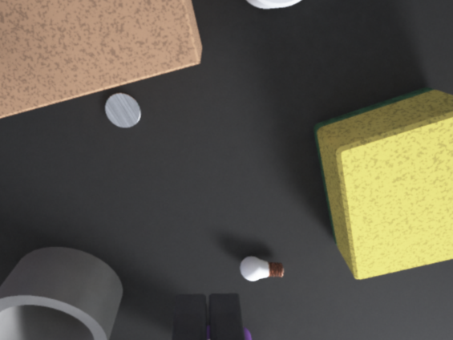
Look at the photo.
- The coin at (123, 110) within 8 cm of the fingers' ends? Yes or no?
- no
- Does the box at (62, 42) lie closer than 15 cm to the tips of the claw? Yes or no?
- yes
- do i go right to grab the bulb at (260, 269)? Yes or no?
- yes
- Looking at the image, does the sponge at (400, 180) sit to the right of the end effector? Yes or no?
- yes
